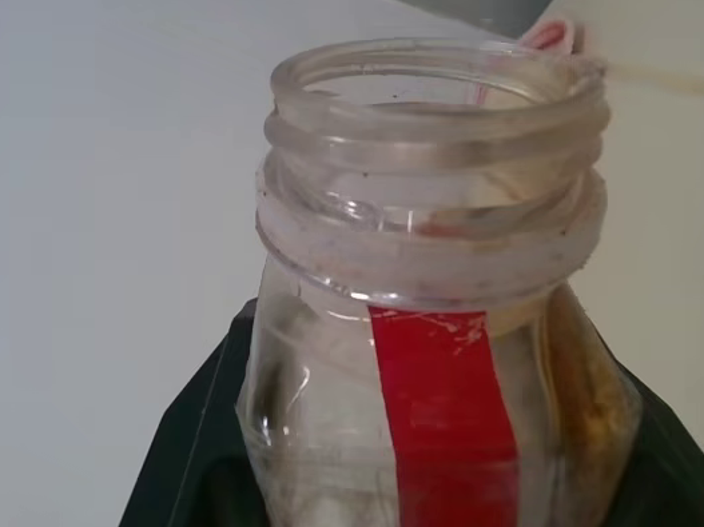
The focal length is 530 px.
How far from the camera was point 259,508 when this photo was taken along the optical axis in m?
0.063

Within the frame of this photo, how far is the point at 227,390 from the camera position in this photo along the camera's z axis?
0.232ft

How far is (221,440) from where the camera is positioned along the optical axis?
63 mm

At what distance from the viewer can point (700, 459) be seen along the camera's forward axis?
6.7 cm
